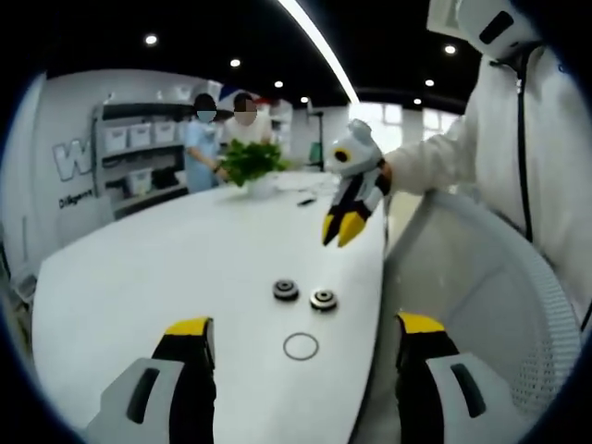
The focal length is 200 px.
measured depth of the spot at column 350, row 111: 456.8cm
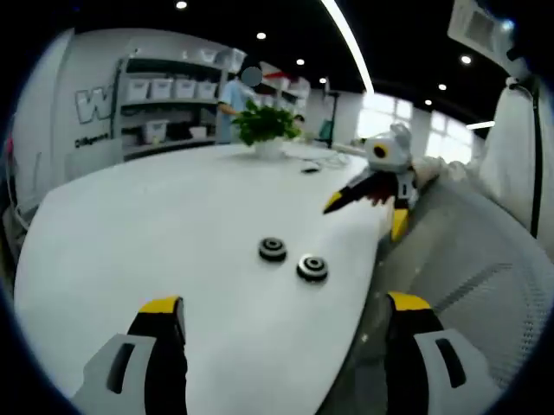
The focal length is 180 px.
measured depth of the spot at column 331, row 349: 14.6cm
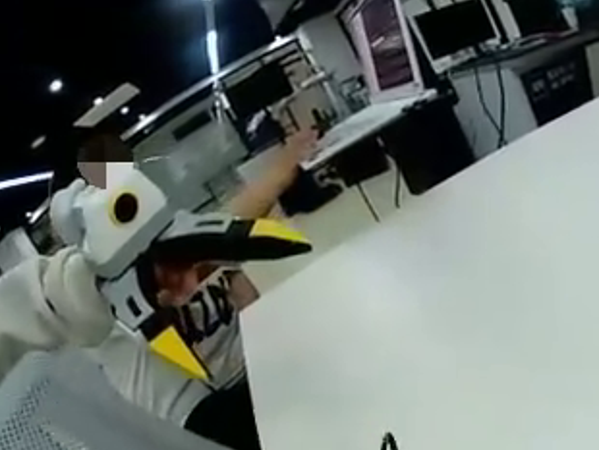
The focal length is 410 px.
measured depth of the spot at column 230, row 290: 92.1cm
